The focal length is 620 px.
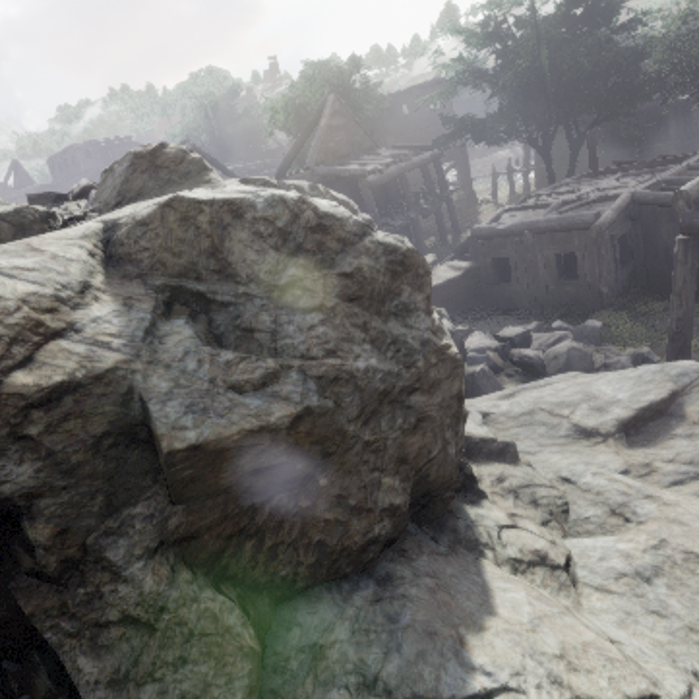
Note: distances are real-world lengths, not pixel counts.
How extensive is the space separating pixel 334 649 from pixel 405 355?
2678 millimetres

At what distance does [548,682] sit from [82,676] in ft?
10.6

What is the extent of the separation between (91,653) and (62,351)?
2.06 meters

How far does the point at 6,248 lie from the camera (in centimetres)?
455

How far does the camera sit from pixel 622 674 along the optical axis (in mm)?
4723

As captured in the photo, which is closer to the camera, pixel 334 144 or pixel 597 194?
pixel 597 194

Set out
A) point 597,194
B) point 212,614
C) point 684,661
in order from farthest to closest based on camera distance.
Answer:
point 597,194
point 684,661
point 212,614

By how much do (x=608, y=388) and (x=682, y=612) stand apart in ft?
17.2

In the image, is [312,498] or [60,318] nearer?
[60,318]

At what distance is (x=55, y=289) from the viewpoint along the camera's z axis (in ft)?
13.7

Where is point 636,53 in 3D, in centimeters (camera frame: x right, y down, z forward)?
(1461, -1527, 3415)

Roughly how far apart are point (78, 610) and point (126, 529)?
2.05ft

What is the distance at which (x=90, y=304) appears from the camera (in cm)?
435

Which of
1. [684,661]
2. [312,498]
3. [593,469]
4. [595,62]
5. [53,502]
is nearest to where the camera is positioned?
[53,502]

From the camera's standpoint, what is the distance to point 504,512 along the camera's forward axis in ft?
25.9

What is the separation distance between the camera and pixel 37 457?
371cm

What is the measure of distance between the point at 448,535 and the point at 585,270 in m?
15.7

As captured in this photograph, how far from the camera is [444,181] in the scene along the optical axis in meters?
36.9

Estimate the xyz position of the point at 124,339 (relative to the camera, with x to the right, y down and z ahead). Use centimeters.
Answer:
(-162, -7, 430)

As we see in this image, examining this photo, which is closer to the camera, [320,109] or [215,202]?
[215,202]

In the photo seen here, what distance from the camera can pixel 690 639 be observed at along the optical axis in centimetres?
629

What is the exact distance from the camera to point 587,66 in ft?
114

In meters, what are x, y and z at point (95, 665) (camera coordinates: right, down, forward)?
(-1.72, 2.13, 3.97)
